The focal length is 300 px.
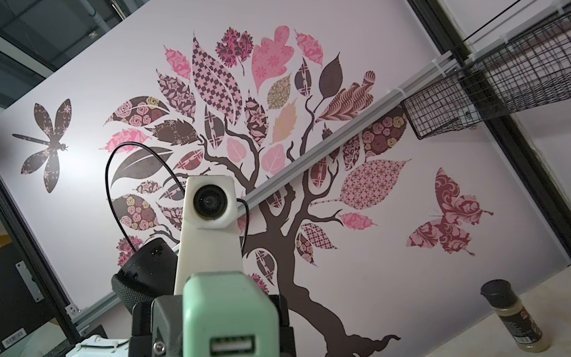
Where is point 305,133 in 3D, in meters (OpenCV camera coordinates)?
(0.036, -0.091, 0.702)

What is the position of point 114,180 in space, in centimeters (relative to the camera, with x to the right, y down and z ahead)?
(-39.3, 0.3, 63.0)

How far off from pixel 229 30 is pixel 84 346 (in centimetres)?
63.1

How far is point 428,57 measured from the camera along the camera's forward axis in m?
0.74

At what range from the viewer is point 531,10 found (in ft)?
1.92

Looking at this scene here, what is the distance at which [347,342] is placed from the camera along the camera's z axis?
707mm

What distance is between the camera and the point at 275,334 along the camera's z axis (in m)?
0.08

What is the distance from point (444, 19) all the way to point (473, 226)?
0.42m

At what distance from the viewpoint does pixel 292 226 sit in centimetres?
70.1

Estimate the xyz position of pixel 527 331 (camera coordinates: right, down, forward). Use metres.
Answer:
(0.374, 0.230, 0.542)

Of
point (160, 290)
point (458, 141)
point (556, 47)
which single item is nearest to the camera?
point (160, 290)

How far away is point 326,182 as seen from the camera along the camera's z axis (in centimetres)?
71.3

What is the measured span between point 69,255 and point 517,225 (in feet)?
3.30

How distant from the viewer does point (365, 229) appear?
721 millimetres

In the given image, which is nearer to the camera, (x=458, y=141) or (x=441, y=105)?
(x=441, y=105)

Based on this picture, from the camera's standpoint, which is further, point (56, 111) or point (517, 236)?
point (517, 236)

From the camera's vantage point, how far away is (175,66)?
2.173 feet

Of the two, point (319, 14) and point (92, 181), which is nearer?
point (92, 181)

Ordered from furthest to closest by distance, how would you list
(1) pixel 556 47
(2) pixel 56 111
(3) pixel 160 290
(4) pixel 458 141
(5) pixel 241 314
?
(4) pixel 458 141 → (2) pixel 56 111 → (1) pixel 556 47 → (3) pixel 160 290 → (5) pixel 241 314

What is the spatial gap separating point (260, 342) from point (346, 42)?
729 mm

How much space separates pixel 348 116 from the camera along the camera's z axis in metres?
0.72

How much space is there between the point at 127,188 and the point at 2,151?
12.22 inches

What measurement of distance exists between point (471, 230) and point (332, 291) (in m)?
0.33
